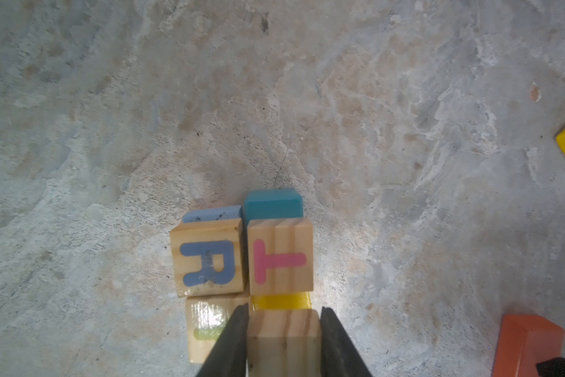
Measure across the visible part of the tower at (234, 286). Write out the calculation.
Real span ~ 6.2 cm
Edge pixels: (176, 290), (313, 281)
Span in the image = sqrt((313 - 176)**2 + (290 - 281)**2) = 137 px
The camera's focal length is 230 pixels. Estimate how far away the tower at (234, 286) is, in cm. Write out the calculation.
Depth = focal length * real span / span in the image = 230 * 6.2 / 137 = 10.4 cm
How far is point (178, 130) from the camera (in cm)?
13.7
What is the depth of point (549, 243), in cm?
16.0
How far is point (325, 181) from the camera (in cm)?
14.5
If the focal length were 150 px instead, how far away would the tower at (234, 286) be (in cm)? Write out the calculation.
Depth = focal length * real span / span in the image = 150 * 6.2 / 137 = 6.8 cm
